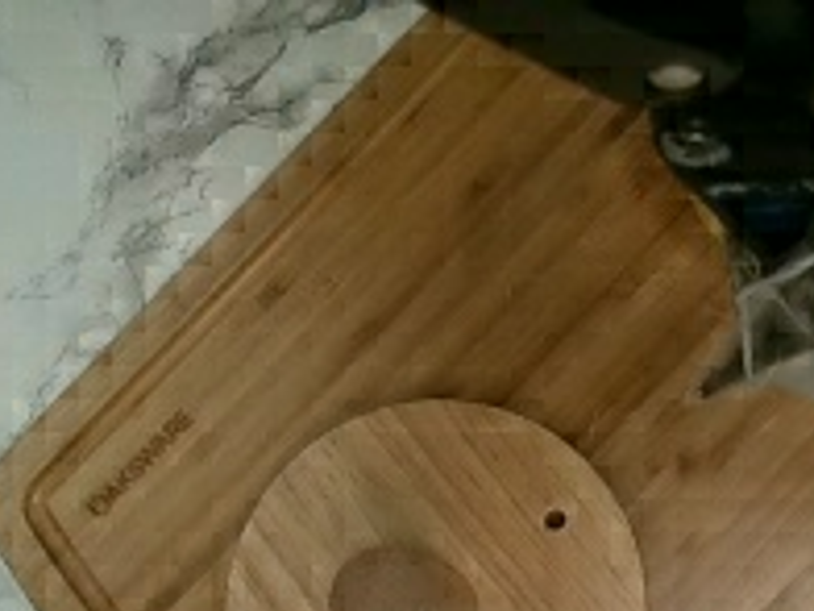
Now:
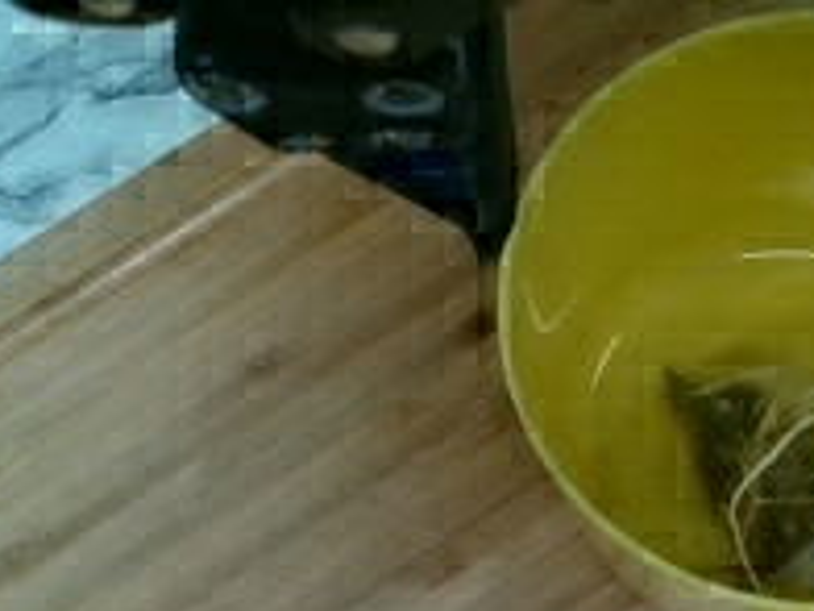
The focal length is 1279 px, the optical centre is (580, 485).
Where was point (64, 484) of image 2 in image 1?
[378, 285]
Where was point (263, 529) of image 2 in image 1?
[512, 285]
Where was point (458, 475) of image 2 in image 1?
[626, 225]
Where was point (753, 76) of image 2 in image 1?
out of view
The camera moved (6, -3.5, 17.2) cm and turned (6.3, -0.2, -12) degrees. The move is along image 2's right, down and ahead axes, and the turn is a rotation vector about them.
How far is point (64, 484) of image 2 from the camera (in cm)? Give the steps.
Match in image 1: (378, 285)
Lens distortion: small
Corrected for the turn = (378, 285) rotated by (-6.3, 0.2, 12) degrees = (416, 390)
Disparity in x = 416 - 64 = 352 px
Pixels from centre = 416 - 580 = -164 px
Depth = (focal length · move right - pixels from centre · move ahead) / disparity = (1279 · 6 - (-164) · 17.2) / 352 = (7674 - (-2820.8)) / 352 = 10494.8 / 352 = 29.8 cm
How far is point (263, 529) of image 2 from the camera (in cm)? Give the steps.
Match in image 1: (512, 285)
Lens distortion: small
Corrected for the turn = (512, 285) rotated by (-6.3, 0.2, 12) degrees = (545, 417)
Disparity in x = 545 - 263 = 282 px
Pixels from centre = 545 - 580 = -35 px
Depth = (focal length · move right - pixels from centre · move ahead) / disparity = (1279 · 6 - (-35) · 17.2) / 282 = (7674 - (-602)) / 282 = 8276 / 282 = 29.3 cm
